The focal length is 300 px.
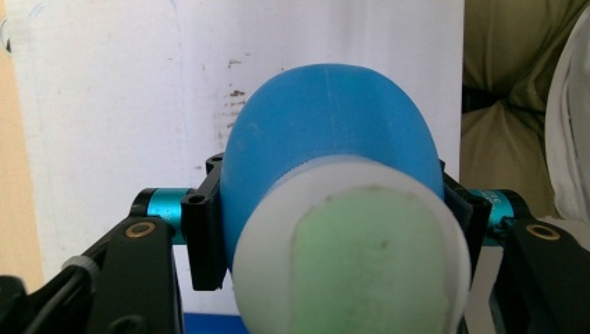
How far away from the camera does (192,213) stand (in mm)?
80

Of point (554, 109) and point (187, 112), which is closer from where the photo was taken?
point (187, 112)

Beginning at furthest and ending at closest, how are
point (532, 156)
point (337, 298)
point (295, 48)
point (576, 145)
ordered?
point (532, 156), point (576, 145), point (295, 48), point (337, 298)

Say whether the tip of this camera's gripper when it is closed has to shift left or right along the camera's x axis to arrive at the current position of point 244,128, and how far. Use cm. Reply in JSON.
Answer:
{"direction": "left", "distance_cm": 2.5}

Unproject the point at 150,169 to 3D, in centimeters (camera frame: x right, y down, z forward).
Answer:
(-16.6, 0.3, 35.0)

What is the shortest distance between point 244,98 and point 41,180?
27.3cm

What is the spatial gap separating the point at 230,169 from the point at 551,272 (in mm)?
78

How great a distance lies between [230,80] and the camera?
1.081ft

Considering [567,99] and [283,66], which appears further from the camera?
[567,99]

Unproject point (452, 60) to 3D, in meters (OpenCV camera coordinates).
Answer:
(0.163, -0.108, 0.307)

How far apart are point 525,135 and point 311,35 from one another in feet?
1.102

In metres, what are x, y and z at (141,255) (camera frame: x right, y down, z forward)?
(-0.033, 0.020, 0.066)

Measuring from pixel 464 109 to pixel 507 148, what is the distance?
11.2 cm

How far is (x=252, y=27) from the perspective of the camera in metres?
0.320

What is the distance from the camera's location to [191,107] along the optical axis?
1.105ft

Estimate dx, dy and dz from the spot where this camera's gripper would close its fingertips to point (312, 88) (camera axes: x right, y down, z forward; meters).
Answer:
(-0.005, -0.029, -0.024)

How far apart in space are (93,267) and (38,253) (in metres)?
0.439

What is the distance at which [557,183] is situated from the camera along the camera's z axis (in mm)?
396

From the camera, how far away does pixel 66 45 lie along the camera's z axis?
0.340 m

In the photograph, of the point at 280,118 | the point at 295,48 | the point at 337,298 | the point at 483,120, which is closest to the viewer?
the point at 337,298

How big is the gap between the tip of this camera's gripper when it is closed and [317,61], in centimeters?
23.8

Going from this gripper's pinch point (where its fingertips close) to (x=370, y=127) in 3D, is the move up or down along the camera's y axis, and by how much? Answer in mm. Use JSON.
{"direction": "up", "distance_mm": 17}

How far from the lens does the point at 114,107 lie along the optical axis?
1.131 ft

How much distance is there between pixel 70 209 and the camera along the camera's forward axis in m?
0.366

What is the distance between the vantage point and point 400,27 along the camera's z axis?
12.11 inches

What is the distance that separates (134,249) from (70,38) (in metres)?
0.384
